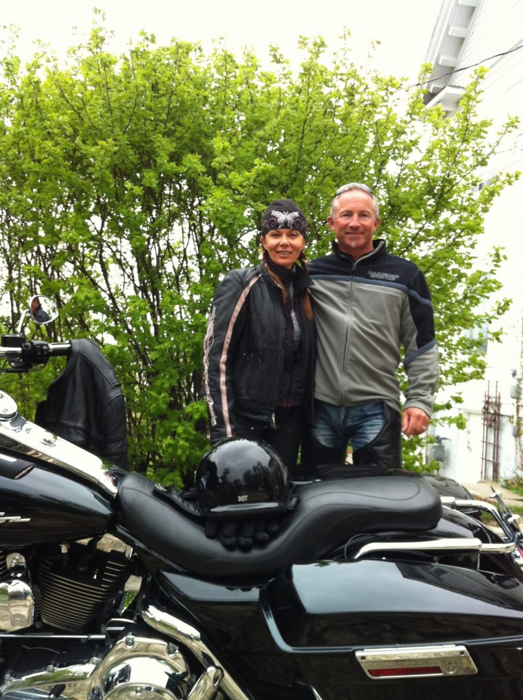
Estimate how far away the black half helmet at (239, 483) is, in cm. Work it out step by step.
Edges: (195, 479), (288, 479)
Real size ≈ 25.3 cm
Apparent size = 288 - 195 = 93 px
Focal length ≈ 600 px
Distance = focal length · real size / apparent size = 600 · 25.3 / 93 = 163.2 cm
